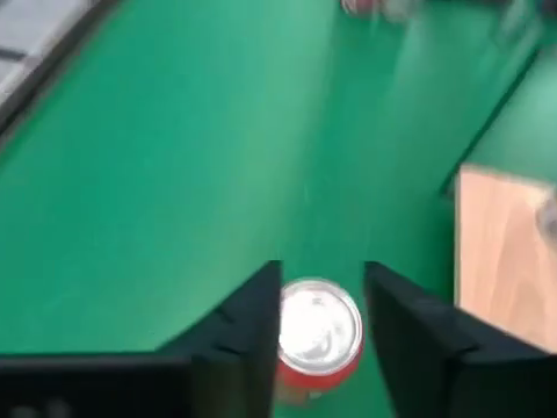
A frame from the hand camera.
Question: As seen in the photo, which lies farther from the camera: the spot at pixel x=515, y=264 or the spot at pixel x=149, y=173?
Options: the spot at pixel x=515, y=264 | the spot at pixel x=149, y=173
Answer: the spot at pixel x=149, y=173

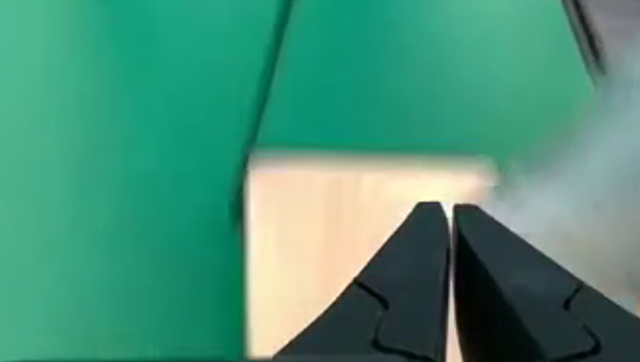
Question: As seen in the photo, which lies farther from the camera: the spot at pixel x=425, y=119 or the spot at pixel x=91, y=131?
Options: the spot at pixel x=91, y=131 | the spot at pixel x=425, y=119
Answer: the spot at pixel x=425, y=119

